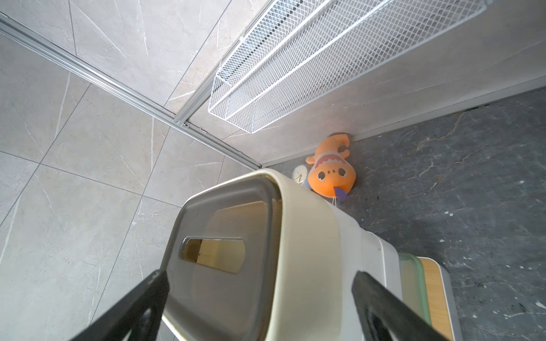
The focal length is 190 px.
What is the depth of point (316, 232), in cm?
12.6
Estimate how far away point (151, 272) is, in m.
0.62
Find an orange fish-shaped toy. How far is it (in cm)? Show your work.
Pixel: (332, 175)
Edges: (309, 171), (349, 164)
Apparent size = √((349 − 309)² + (171 − 164)²) = 41 px
True size ≈ 10.7 cm
Distance = focal length × true size ÷ apparent size = 190 × 10.7 ÷ 41 = 49.6 cm
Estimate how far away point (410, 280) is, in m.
0.28
